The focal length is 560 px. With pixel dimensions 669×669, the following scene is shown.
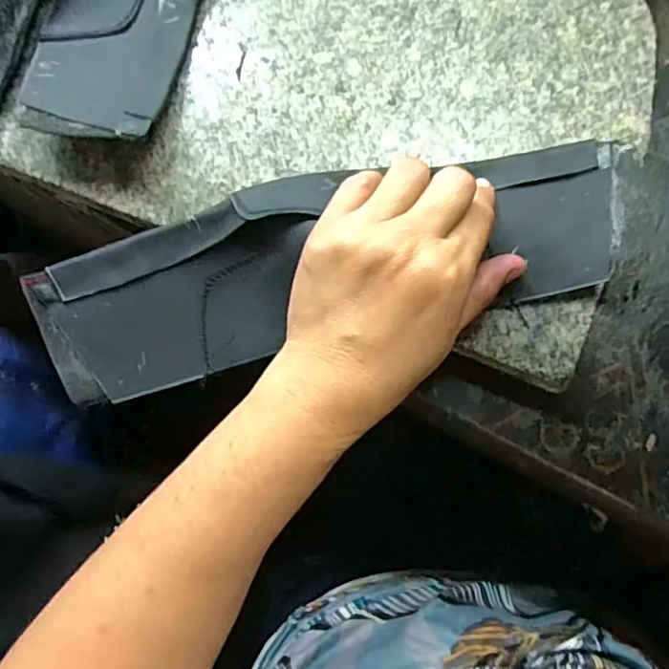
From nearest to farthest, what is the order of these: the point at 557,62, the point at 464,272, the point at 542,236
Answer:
1. the point at 464,272
2. the point at 542,236
3. the point at 557,62

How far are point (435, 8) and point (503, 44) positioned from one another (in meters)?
0.046

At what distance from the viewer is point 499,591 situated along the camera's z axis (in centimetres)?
37.3

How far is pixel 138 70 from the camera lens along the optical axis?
31.5cm

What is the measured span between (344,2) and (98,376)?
257mm

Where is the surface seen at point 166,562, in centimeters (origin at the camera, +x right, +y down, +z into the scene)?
(-7.3, 10.0, 24.6)

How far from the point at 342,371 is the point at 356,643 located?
0.694 feet

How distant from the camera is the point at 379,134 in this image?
315 mm

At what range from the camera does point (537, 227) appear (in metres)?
0.295

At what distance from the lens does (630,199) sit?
0.958 ft

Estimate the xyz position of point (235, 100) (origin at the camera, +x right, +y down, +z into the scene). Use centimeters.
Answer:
(-5.6, -13.3, 32.1)

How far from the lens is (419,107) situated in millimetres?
318

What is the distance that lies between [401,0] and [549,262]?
182 millimetres

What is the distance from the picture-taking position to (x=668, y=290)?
0.309 m

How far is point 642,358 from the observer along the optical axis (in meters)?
0.303

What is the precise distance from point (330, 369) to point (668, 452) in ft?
0.607

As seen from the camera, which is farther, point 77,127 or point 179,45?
point 179,45

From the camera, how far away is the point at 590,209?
11.59 inches

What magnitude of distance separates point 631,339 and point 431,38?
20.5cm

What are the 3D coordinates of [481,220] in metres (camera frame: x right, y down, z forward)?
(0.068, -0.053, 0.261)

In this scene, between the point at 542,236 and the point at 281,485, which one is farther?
the point at 542,236

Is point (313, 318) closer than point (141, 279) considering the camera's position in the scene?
Yes

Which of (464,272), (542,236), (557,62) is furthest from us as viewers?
(557,62)
